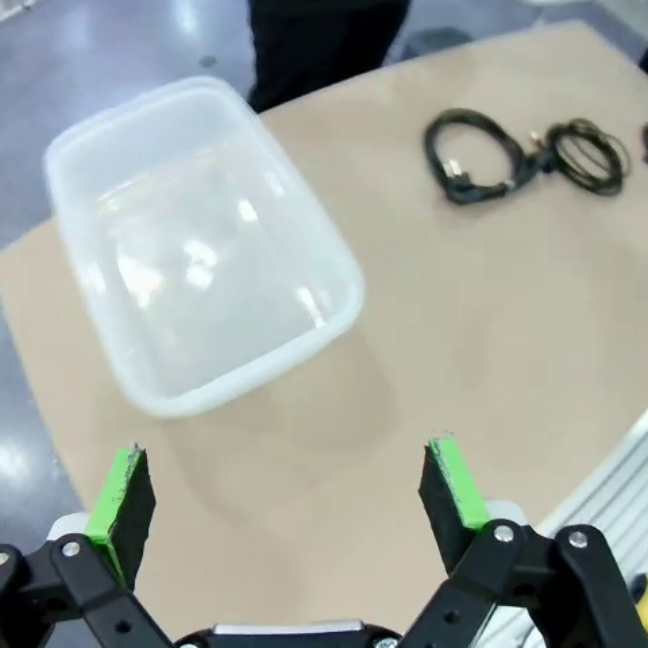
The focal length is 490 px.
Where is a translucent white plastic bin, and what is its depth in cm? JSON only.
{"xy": [218, 276], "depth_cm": 51.5}
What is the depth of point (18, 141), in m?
1.784
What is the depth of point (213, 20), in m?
2.044
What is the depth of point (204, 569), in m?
0.414
